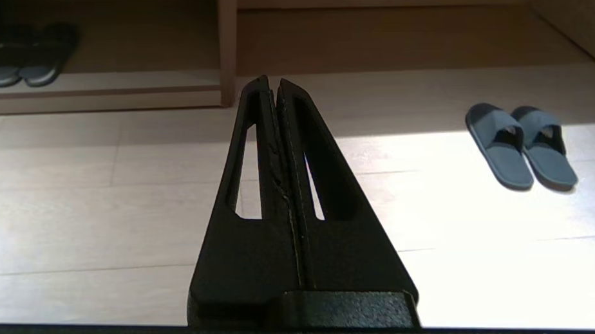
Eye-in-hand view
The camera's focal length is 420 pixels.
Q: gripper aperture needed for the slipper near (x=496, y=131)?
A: 108 mm
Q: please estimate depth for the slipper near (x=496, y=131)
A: 1000 mm
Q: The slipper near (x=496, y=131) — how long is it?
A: 249 mm
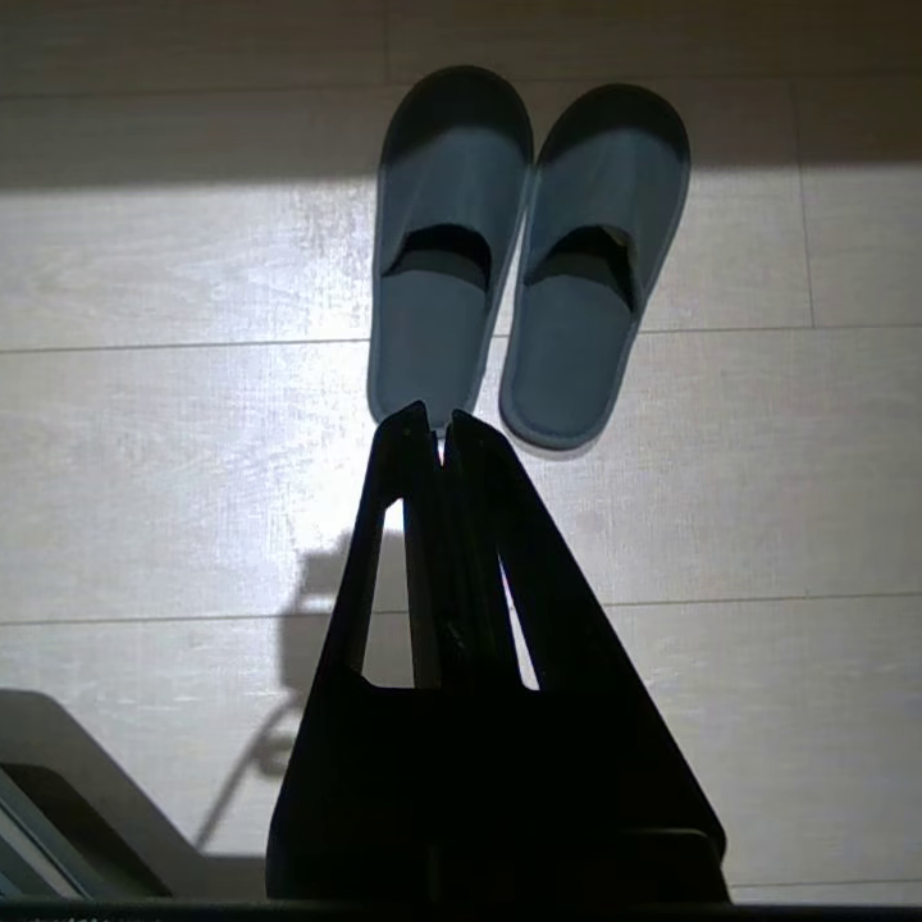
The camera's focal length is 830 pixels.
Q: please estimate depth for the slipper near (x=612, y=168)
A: 558 mm
